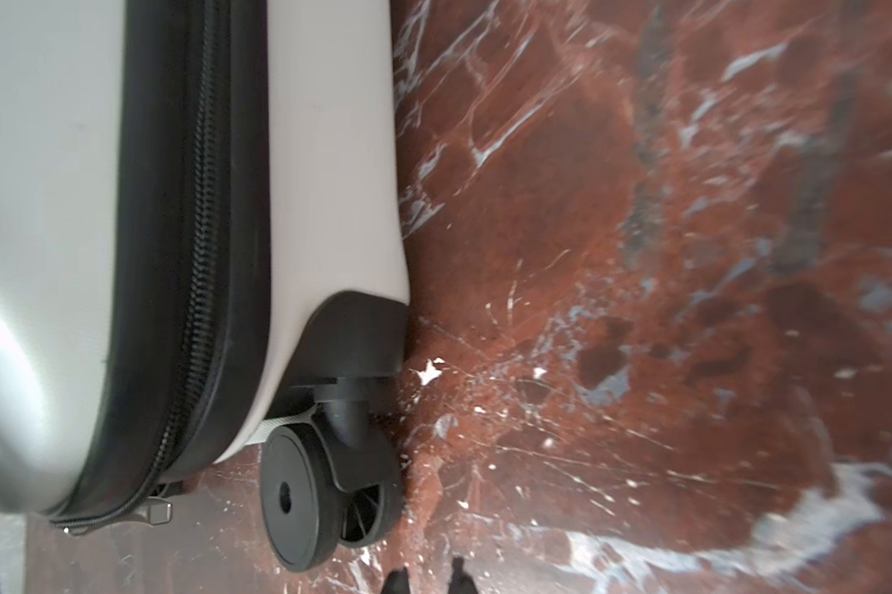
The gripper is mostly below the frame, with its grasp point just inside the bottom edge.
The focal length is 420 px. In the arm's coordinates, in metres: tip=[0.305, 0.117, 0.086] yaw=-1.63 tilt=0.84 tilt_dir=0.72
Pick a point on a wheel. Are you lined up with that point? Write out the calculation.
Wheel: pixel (302, 503)
Spot straight below the gripper: (549, 510)
Error right in the image ≈ -0.082 m
Error up in the image ≈ 0.000 m
Image right, in the arm's axes = (cos(yaw), sin(yaw)) = (cos(-1.63), sin(-1.63)) = (-0.059, -0.998)
Image up, in the arm's axes = (-sin(yaw), cos(yaw)) = (0.998, -0.059)
Move = error right × image right + error up × image up = -0.082 × (-0.059, -0.998) + 0.000 × (0.998, -0.059) = (0.005, 0.082) m
Goal = tip + move = (0.305, 0.117) + (0.005, 0.082) = (0.310, 0.199) m
Length of the move = √(0.005² + 0.082²) = 0.082 m
Lined up (within 0.02 m)? 0.082 ≥ 0.02, so no
